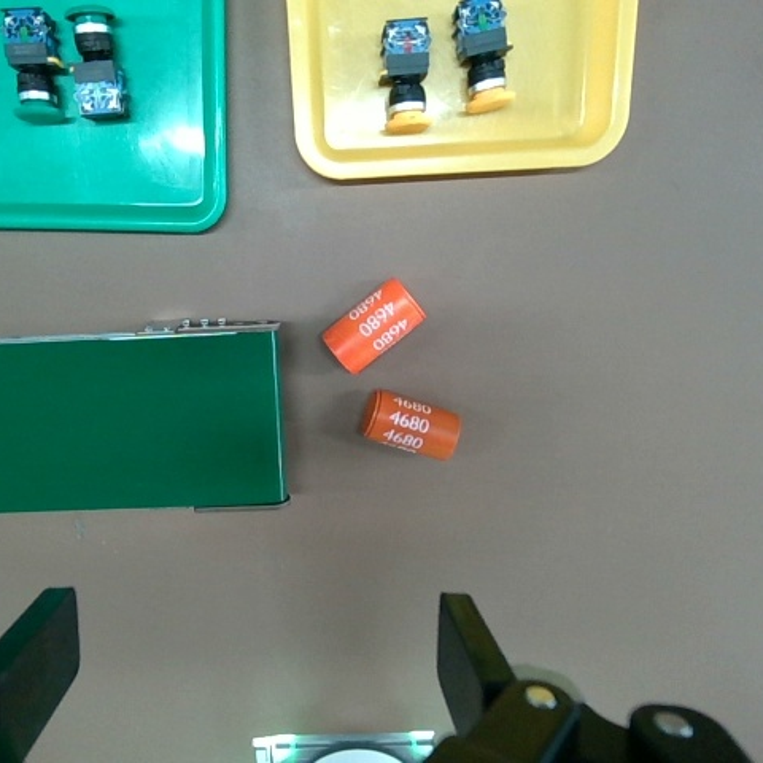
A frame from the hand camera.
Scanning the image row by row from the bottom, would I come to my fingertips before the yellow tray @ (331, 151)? yes
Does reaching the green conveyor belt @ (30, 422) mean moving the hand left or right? left
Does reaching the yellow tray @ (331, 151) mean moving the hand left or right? right
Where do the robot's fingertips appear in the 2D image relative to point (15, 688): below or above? above
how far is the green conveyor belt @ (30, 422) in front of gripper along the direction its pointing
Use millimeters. 349mm
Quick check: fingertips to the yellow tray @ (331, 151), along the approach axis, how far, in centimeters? 37.4cm
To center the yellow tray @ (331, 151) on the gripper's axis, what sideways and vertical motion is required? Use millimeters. right by 37mm, up by 212mm
